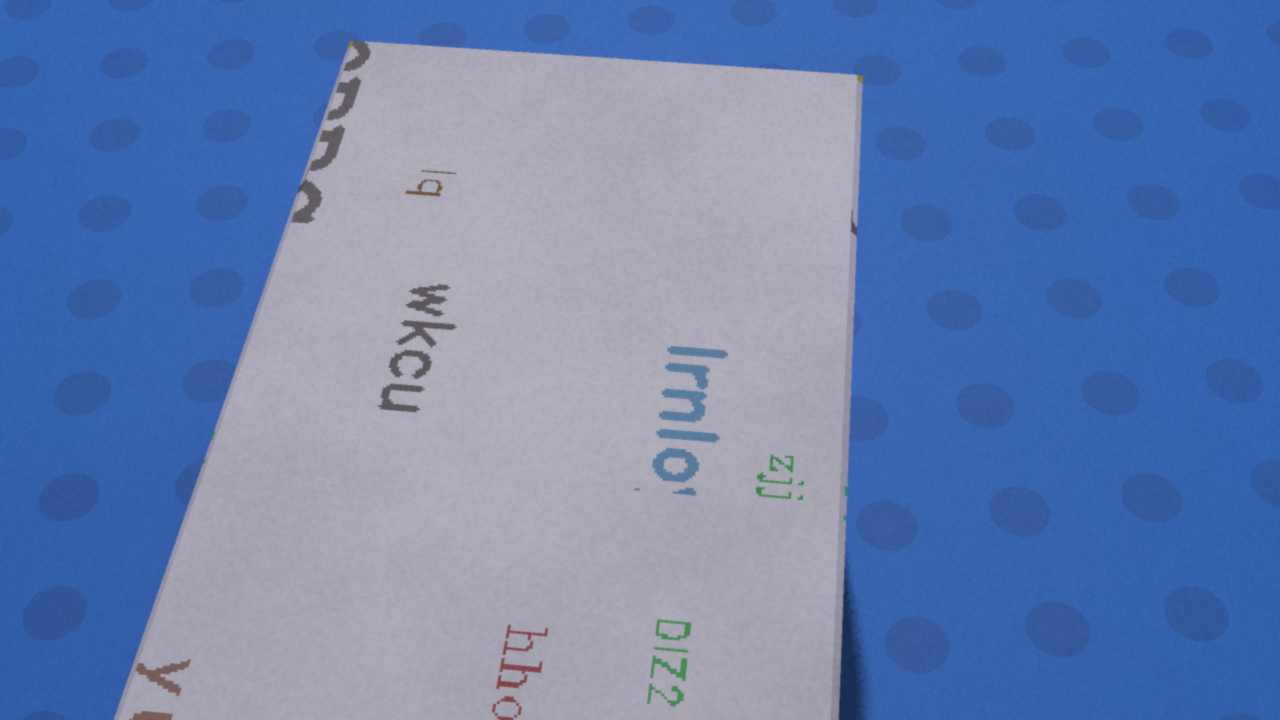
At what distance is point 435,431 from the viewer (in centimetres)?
17.7

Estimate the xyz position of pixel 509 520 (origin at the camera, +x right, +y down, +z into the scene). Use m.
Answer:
(-0.014, 0.017, 0.169)

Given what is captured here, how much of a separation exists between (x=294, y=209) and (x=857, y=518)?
103mm

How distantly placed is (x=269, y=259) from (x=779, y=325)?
0.434 feet

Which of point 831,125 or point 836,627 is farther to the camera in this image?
point 831,125

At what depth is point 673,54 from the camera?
0.324 metres

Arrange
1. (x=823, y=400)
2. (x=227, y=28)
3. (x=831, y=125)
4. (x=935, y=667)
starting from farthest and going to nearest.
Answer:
(x=227, y=28), (x=935, y=667), (x=831, y=125), (x=823, y=400)

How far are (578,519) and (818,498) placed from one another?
0.025 m

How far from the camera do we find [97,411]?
0.268 metres

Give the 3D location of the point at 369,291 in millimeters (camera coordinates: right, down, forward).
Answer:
(-31, -8, 190)

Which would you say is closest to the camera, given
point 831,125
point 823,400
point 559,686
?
point 559,686

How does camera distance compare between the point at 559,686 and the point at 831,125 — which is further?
the point at 831,125

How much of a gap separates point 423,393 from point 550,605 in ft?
0.101

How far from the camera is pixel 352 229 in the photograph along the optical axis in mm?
196

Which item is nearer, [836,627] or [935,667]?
[836,627]

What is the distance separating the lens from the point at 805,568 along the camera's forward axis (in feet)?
0.542

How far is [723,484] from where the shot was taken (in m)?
0.172

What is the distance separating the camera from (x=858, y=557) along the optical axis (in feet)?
0.816

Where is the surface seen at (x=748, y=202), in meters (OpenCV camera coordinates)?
(0.013, -0.019, 0.199)

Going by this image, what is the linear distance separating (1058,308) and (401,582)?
0.154 m

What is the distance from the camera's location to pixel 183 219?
0.296 meters

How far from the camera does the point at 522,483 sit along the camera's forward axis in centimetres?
17.2
